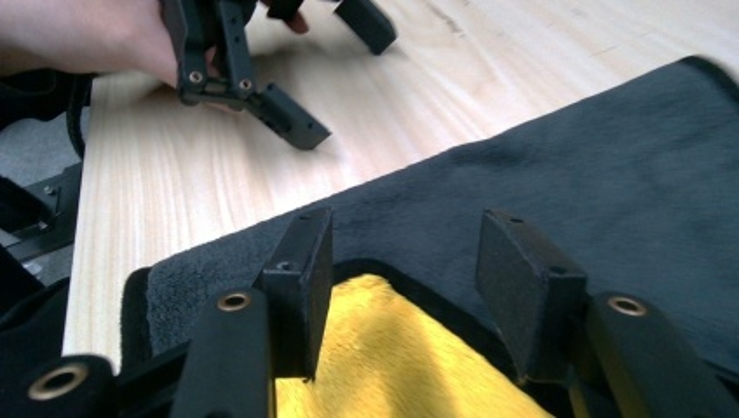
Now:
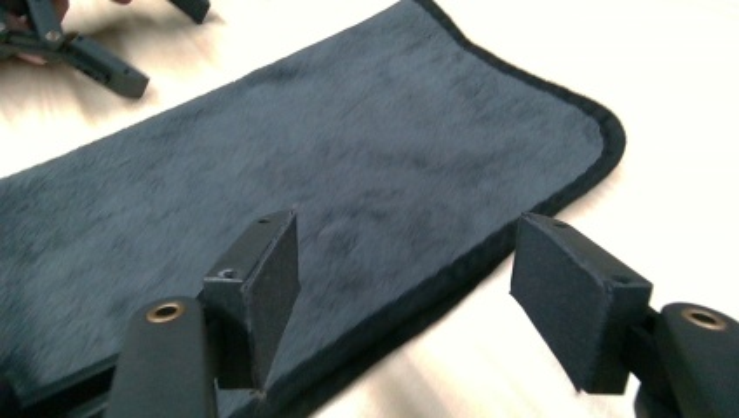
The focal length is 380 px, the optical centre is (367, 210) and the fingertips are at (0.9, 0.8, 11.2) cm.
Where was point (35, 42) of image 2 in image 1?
[226, 90]
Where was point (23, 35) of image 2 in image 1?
[216, 83]
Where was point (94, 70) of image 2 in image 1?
[277, 123]
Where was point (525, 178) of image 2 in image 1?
out of view
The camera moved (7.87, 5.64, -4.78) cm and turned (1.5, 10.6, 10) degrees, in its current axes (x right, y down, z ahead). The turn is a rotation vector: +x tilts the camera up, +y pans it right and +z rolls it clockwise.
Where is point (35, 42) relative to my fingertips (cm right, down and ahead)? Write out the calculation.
Same point in image 1: (226, 90)
Lens distortion: small
Corrected for the turn = (226, 90) rotated by (-1.5, -10.6, -10) degrees = (120, 125)
Parallax in x = 120 - 35 = 85 px
Pixels from centre = 120 - 367 = -247 px
Depth = (focal length * move right - pixels from centre * move ahead) / parallax = (380 * 7.87 - (-247) * (-4.78)) / 85 = (2990.6 - 1180.66) / 85 = 1809.94 / 85 = 21.3 cm
Right of the camera ≈ -18.8 cm
Down from the camera ≈ -9.5 cm
Offset = (right, down, depth) - fingertips = (-18.8, -9.5, 21.3) - (0.9, 0.8, 11.2) = (-19.7, -10.3, 10.1) cm
Between the fingers? no
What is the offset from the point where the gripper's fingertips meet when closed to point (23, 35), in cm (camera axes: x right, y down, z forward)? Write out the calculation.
Same point in image 1: (216, 83)
Lens distortion: small
Corrected for the turn = (216, 83) rotated by (-1.5, -10.6, -10) degrees = (107, 119)
Parallax in x = 107 - 23 = 84 px
Pixels from centre = 107 - 367 = -260 px
Depth = (focal length * move right - pixels from centre * move ahead) / parallax = (380 * 7.87 - (-260) * (-4.78)) / 84 = (2990.6 - 1242.8) / 84 = 1747.8 / 84 = 20.8 cm
Right of the camera ≈ -19.0 cm
Down from the camera ≈ -9.6 cm
Offset = (right, down, depth) - fingertips = (-19.0, -9.6, 20.8) - (0.9, 0.8, 11.2) = (-19.9, -10.4, 9.6) cm
Between the fingers? no
